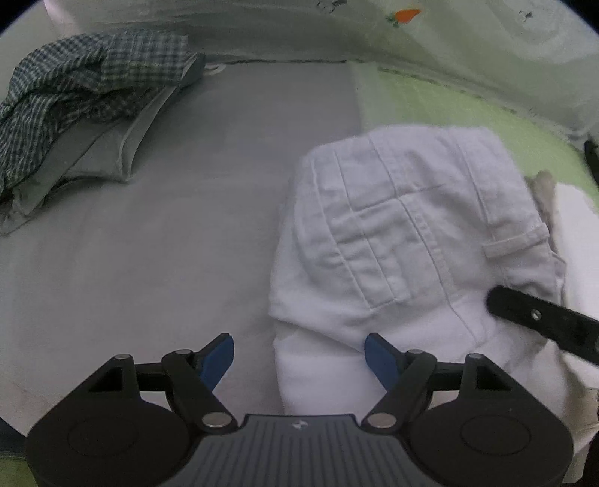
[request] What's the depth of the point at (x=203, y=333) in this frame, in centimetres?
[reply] 18.0
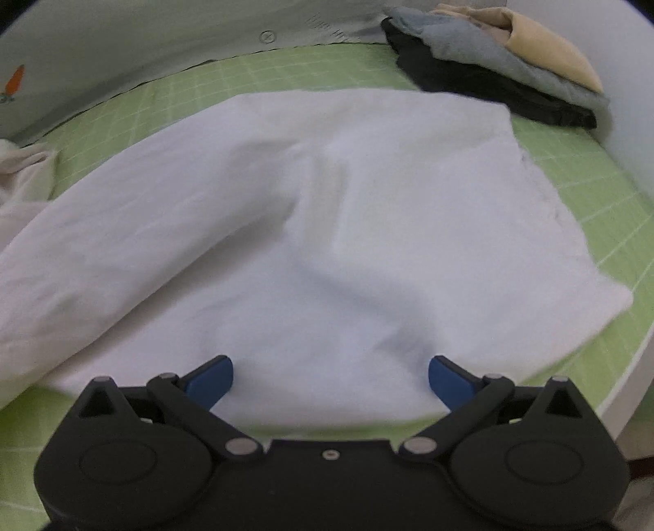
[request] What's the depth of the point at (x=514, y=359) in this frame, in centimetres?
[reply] 13.7
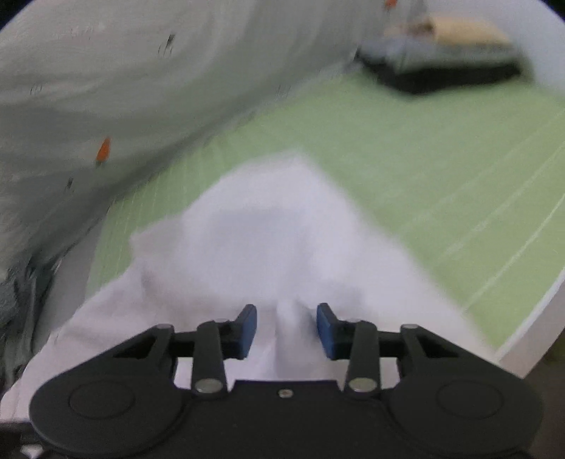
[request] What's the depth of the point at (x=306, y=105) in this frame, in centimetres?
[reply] 49.3
